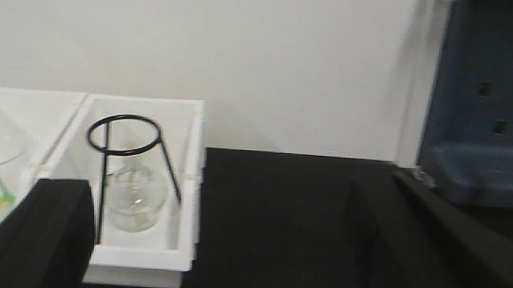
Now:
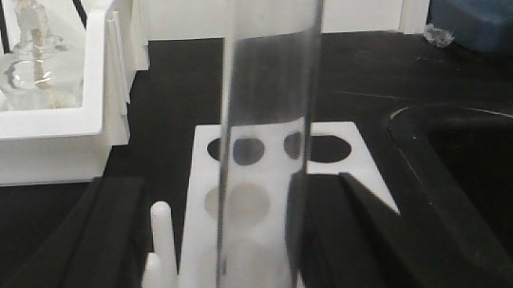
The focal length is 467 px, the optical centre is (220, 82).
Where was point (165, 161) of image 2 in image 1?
[217, 277]
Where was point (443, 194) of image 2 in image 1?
out of view
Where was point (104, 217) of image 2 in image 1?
on the gripper
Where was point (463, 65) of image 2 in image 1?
hidden
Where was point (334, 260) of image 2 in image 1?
on the gripper
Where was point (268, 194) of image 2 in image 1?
out of view
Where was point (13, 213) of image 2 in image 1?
out of view
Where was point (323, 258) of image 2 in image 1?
on the gripper
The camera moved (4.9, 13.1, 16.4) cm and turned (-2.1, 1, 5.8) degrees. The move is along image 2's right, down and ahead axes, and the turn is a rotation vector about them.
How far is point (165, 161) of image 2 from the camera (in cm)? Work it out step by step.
Match in image 1: (217, 277)
Lens distortion: small
Without the rotation = (217, 277) rotated by (2.1, -1, -5.8) degrees = (228, 257)
Parallax in y = 257 − 161 = 96 px
Pixels from centre = 257 − 82 = 175 px
Depth = (focal length × move down − pixels from centre × move ahead) ÷ parallax = (467 × 13.1 − 175 × 16.4) ÷ 96 = (6117.7 − 2870) ÷ 96 = 3247.7 ÷ 96 = 33.8 cm
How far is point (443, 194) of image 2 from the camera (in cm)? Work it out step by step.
Match in image 1: out of view, so can't triangulate
Depth by eye ≈ 30.2 cm
